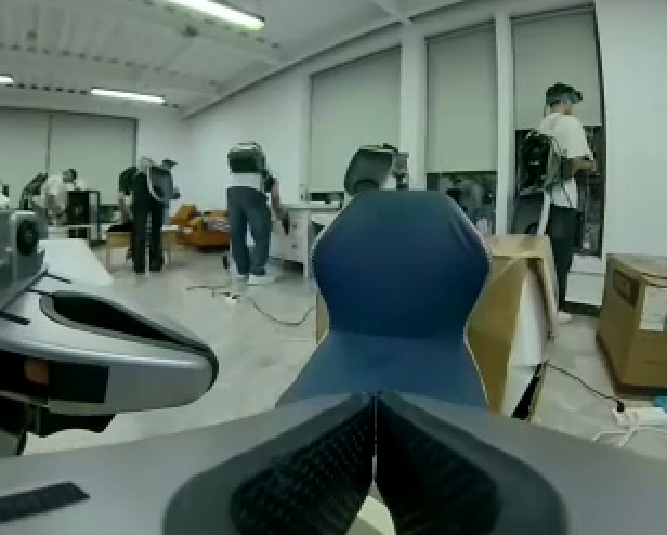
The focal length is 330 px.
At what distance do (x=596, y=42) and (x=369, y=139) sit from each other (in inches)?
97.05

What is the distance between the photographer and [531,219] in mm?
1986

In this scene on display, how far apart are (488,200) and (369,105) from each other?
1771 mm

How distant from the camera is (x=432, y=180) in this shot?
311.5cm

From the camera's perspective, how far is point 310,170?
13.968 ft

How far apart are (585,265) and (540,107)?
137.1 centimetres

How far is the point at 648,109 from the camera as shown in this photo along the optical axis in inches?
61.25

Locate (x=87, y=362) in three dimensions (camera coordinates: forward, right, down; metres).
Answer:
(0.116, -0.098, 0.039)

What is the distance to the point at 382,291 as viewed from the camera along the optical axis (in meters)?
0.862

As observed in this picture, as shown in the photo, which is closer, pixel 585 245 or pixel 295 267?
pixel 585 245

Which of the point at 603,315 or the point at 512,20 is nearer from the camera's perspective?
the point at 603,315

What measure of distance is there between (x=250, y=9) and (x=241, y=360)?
3.474m

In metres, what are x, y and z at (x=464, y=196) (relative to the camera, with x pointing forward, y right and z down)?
(2.894, 1.236, -0.669)

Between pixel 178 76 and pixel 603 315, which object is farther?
pixel 178 76

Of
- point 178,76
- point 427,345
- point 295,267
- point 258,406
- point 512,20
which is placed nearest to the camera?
point 427,345

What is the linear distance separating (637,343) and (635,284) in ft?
0.813

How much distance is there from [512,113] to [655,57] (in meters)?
1.255

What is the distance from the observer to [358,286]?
87.4cm

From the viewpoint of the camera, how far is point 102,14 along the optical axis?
8.886 ft

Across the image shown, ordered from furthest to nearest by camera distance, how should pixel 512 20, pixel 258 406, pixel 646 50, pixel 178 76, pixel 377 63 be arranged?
pixel 178 76
pixel 377 63
pixel 512 20
pixel 646 50
pixel 258 406

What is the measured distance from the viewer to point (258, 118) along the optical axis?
466.9cm

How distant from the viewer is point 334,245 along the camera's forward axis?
34.23 inches

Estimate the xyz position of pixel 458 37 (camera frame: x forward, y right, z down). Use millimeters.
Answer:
(2629, 1187, -2267)
